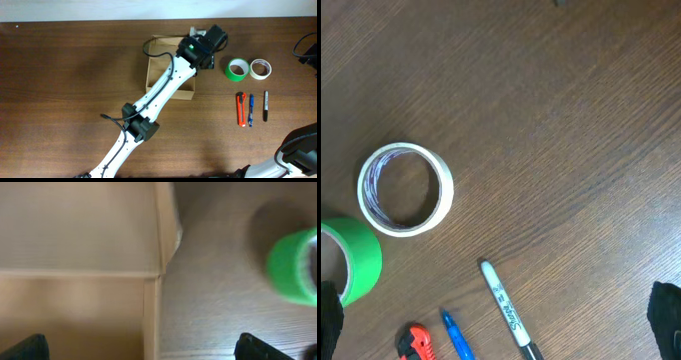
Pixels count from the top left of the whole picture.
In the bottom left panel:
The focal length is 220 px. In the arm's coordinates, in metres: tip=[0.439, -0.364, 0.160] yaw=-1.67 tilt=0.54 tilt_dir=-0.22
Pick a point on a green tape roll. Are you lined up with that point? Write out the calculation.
Green tape roll: pixel (284, 272)
Going straight down, the gripper lands at: (133, 306)
Offset right in the picture ~ 0.169 m
Offset up in the picture ~ 0.040 m
Picture right, in the arm's axes = (cos(yaw), sin(yaw)) = (cos(-1.67), sin(-1.67)) = (-0.099, -0.995)
Picture up, in the arm's axes = (-sin(yaw), cos(yaw)) = (0.995, -0.099)
Move = offset right * picture right + offset up * picture up = 0.169 * (-0.099, -0.995) + 0.040 * (0.995, -0.099) = (0.023, -0.172) m
Goal = tip + move = (0.439, -0.364) + (0.023, -0.172) = (0.462, -0.536) m
Distance to move = sqrt(0.023**2 + (-0.172)**2) = 0.174 m
Lined up (within 0.02 m)? 0.174 >= 0.02, so no
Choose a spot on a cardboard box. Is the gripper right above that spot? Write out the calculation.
Cardboard box: pixel (49, 218)
Going straight down, the gripper lands at: (133, 306)
Offset right in the picture ~ -0.074 m
Offset up in the picture ~ 0.082 m
Picture right, in the arm's axes = (cos(yaw), sin(yaw)) = (cos(-1.67), sin(-1.67)) = (-0.099, -0.995)
Picture up, in the arm's axes = (-sin(yaw), cos(yaw)) = (0.995, -0.099)
Move = offset right * picture right + offset up * picture up = -0.074 * (-0.099, -0.995) + 0.082 * (0.995, -0.099) = (0.089, 0.066) m
Goal = tip + move = (0.439, -0.364) + (0.089, 0.066) = (0.528, -0.298) m
Distance to move = sqrt(0.089**2 + 0.066**2) = 0.111 m
Lined up (within 0.02 m)? 0.111 >= 0.02, so no
